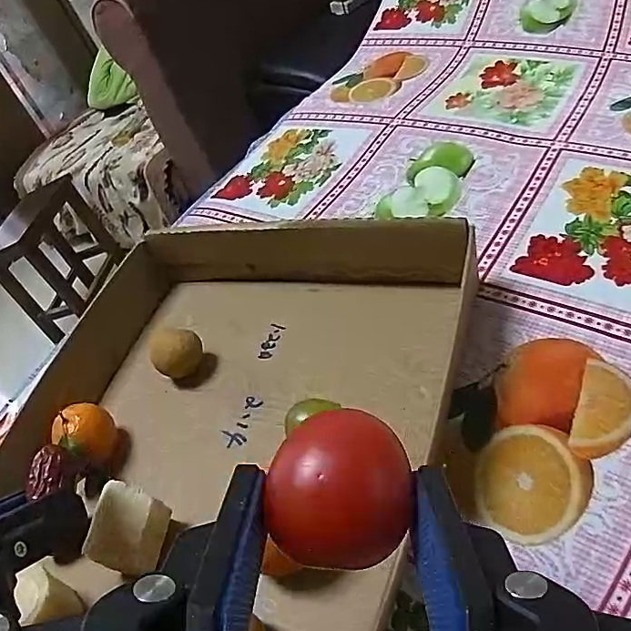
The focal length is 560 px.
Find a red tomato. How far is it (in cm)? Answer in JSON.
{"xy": [337, 489], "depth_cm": 10.6}
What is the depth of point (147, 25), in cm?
109.6
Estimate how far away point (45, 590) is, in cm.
19.2
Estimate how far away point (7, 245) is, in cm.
154.1
